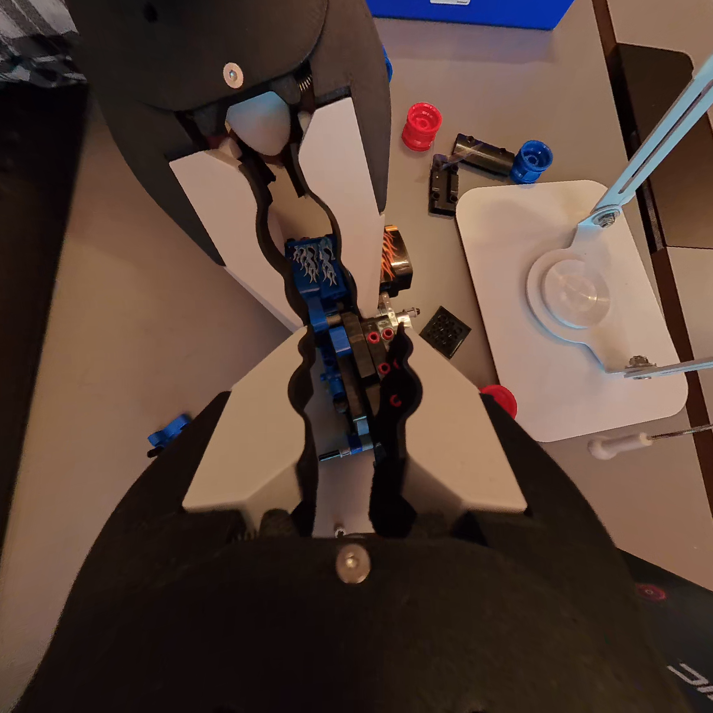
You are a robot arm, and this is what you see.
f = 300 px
range to the point at <496, 662> - 4.0 centimeters.
3D distance between the point at <344, 362> and the point at <38, 68> - 27.1 centimeters.
closer: the point at <476, 367> or the point at <330, 74> - The point at <330, 74>.
viewer distance to the point at <23, 343> - 19.7 centimeters.
sensor-to-point at <38, 68> distance - 18.9 centimeters.
the point at <344, 362> depth from viewpoint - 15.2 centimeters.
range to the point at <162, 433> - 19.7 centimeters.
